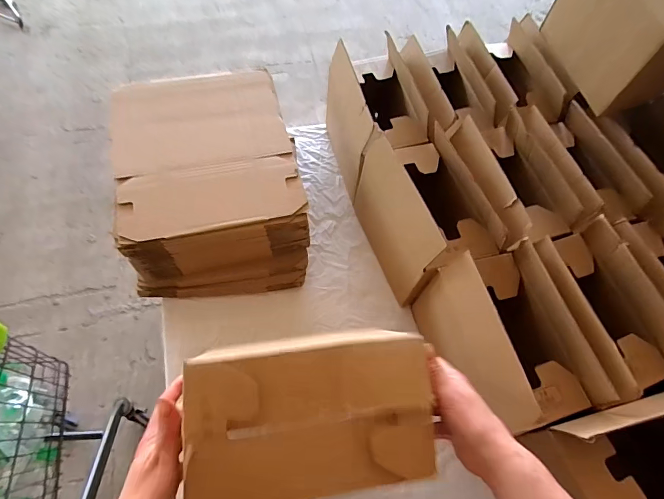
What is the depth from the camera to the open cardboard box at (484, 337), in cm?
58.0
